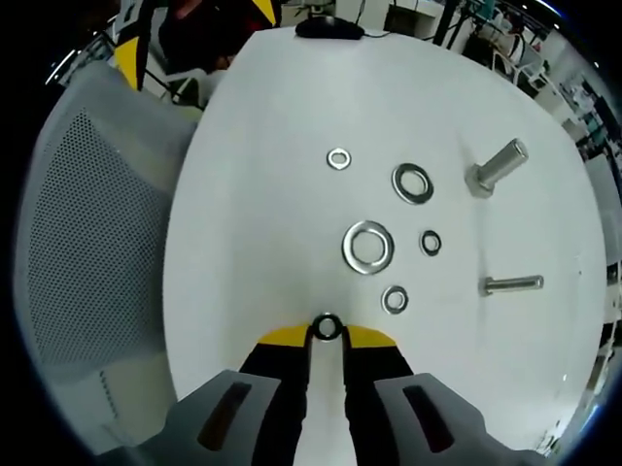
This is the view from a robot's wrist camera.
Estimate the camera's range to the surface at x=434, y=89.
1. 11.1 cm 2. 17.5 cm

2

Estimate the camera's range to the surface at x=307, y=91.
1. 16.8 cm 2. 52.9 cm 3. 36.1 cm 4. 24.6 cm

1

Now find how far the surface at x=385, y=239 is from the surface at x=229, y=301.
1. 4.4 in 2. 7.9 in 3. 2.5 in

1

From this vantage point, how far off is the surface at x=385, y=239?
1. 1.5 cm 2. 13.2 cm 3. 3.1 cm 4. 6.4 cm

2

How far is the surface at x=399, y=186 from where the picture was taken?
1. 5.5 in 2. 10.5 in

1

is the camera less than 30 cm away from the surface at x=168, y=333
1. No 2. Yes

2

